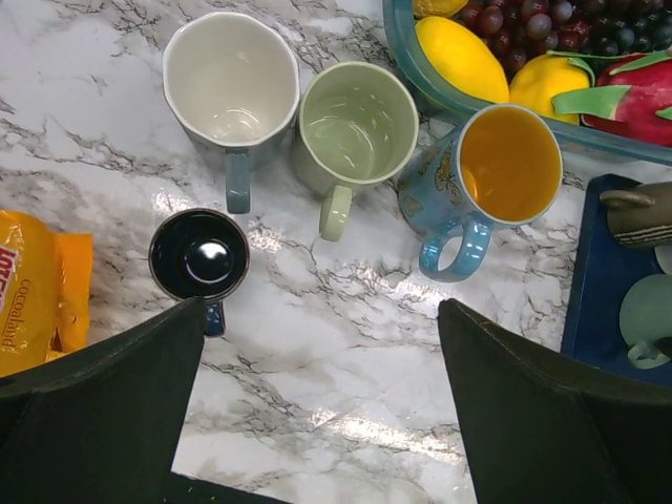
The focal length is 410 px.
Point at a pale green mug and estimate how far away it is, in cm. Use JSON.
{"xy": [355, 137], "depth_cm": 37.4}
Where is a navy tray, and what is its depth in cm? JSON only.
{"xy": [607, 268], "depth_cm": 43.0}
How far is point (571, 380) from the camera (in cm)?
7.5
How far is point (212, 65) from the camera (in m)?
0.264
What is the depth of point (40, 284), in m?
0.269
